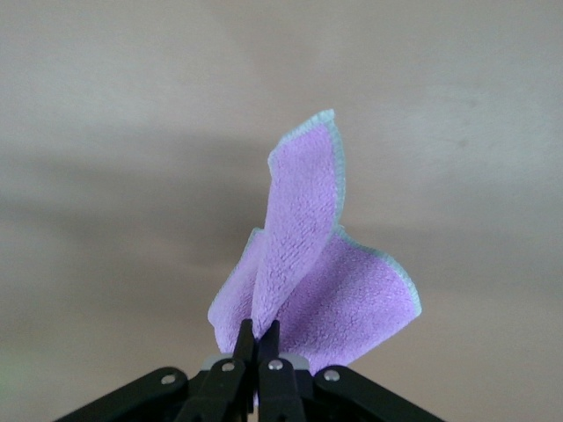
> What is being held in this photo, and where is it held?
A folded cloth is held between the tips of the black gripper's fingers.
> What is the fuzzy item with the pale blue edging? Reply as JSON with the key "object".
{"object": "cloth"}
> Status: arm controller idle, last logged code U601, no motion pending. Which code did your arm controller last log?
The last logged code is U601.
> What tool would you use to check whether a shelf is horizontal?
A spirit level
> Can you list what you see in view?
Cloth, black gripper, plain beige surface
> Could you estimate how far the cloth at (312, 273) is from the camera?
16.8 cm
